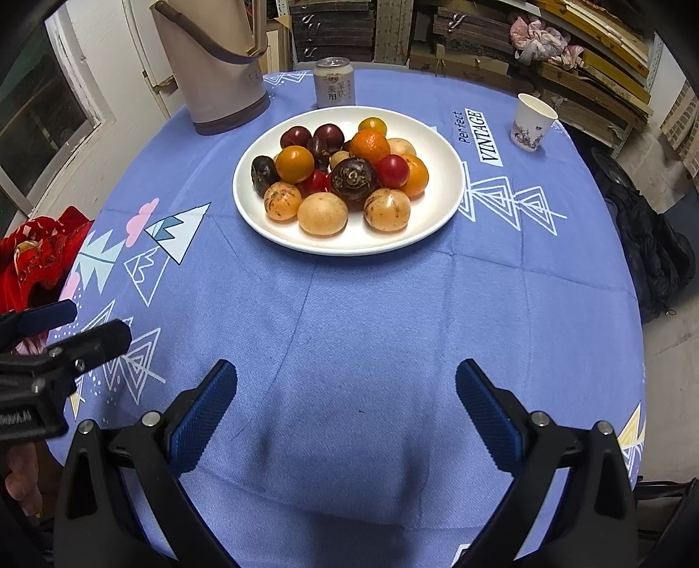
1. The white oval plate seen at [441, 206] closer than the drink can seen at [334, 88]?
yes
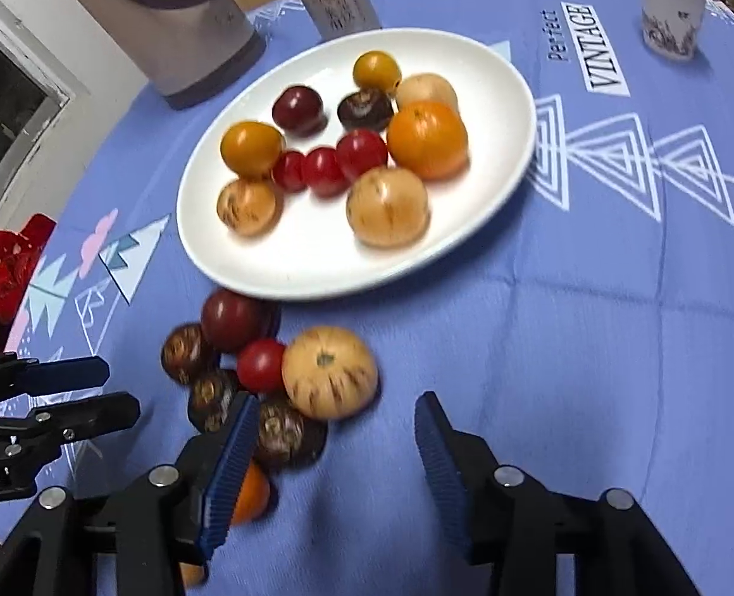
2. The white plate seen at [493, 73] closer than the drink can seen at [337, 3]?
yes
